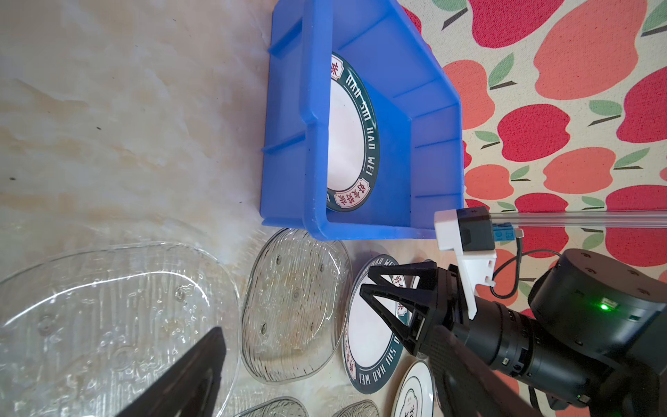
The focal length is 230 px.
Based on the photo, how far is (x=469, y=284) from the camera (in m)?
0.215

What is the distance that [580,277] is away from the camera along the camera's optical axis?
0.180 metres

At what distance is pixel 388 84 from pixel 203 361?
1.326 ft

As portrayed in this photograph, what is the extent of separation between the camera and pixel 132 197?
163 millimetres

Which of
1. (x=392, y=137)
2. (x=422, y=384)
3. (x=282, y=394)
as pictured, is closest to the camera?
(x=282, y=394)

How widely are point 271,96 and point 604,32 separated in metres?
0.557

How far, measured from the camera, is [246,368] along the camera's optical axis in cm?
21.6

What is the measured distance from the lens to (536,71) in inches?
17.97

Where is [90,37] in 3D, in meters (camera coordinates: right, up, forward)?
(-0.154, 0.101, 0.151)

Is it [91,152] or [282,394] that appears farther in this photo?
[282,394]

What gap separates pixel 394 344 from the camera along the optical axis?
39.0 centimetres

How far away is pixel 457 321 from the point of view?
0.215m

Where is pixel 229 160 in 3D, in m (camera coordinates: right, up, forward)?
(-0.091, 0.037, 0.212)

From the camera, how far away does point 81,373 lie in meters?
0.141

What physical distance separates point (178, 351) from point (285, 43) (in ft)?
0.844

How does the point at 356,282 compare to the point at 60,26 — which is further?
the point at 356,282

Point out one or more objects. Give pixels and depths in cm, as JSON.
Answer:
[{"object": "green light", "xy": [603, 307], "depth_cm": 16.9}]

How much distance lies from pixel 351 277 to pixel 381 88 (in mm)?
289
